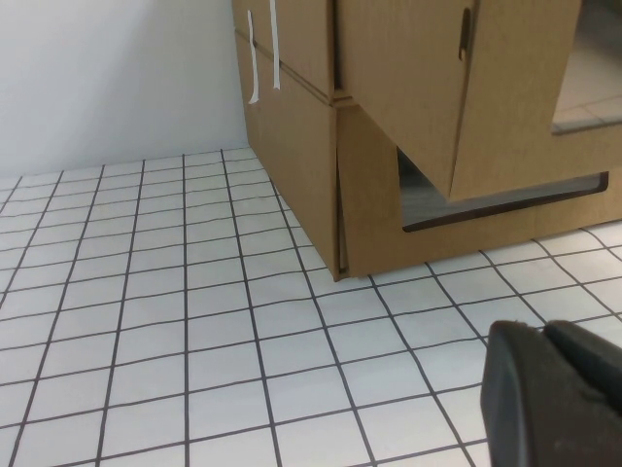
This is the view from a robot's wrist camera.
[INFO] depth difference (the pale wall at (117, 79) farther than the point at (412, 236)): 8.2 in
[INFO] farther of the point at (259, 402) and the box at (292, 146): the box at (292, 146)
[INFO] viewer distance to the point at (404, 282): 17.7 in
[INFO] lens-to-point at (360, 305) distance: 16.8 in
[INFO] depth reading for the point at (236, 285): 18.1 in
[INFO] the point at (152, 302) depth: 17.6 in
